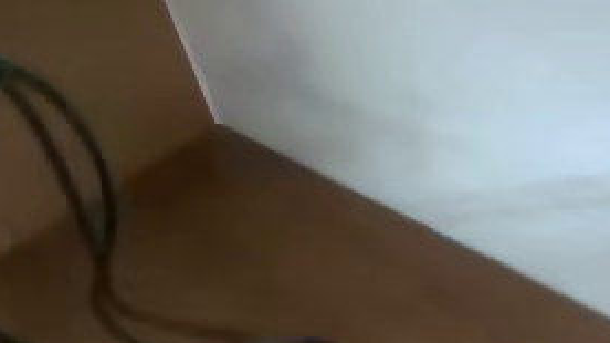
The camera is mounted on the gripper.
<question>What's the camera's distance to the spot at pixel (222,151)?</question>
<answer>109.4cm</answer>
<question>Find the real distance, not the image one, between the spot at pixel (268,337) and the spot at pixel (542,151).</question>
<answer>33.1cm</answer>
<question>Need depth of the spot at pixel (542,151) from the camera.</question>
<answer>61.7cm</answer>
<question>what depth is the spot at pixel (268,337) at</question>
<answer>75.4cm</answer>
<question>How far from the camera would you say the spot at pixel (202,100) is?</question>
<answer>117.9cm</answer>
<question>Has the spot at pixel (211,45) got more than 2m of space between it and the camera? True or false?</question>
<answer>false</answer>
